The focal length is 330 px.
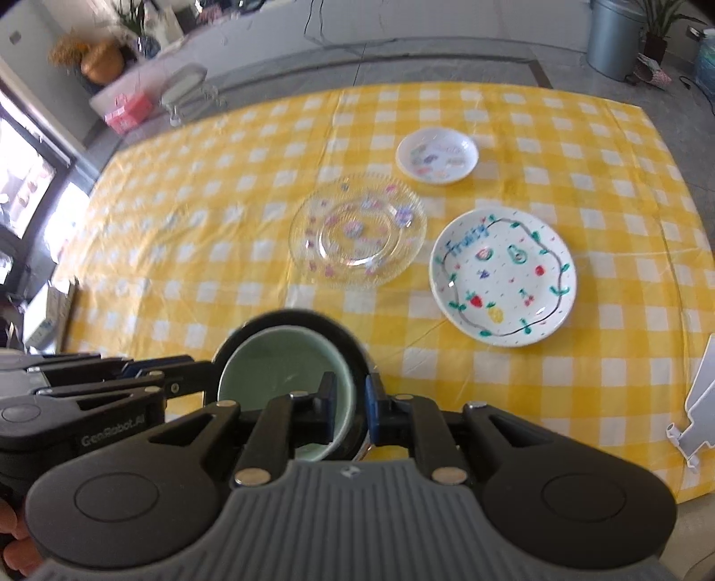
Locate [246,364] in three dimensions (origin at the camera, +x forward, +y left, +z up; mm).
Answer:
(206, 67, -40)

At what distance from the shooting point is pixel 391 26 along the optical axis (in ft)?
3.820

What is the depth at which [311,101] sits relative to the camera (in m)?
0.483

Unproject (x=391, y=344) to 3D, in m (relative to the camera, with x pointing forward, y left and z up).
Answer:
(0.304, -0.037, -0.039)

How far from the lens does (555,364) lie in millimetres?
258

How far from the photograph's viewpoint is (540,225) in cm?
29.8

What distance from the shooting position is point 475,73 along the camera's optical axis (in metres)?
1.016

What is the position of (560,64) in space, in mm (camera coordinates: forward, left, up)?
(962, -908, 1028)

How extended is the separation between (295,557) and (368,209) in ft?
1.162

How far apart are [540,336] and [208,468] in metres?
0.278

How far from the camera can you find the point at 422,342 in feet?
0.977

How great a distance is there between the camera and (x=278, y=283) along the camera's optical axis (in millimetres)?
358

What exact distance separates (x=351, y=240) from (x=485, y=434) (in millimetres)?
302

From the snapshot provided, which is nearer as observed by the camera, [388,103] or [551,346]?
[551,346]

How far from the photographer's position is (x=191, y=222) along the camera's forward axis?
0.437 metres

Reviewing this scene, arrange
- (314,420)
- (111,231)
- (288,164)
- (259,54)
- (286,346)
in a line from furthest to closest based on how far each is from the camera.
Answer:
(259,54) → (111,231) → (288,164) → (286,346) → (314,420)

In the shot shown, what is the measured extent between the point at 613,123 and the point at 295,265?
0.515m

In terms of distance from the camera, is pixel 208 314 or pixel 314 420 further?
pixel 208 314

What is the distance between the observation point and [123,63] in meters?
1.467

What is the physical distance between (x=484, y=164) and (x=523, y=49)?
1343mm

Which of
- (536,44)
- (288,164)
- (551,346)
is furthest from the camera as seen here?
(536,44)

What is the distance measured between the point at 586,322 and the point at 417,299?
0.172 meters

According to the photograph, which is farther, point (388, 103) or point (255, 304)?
point (388, 103)
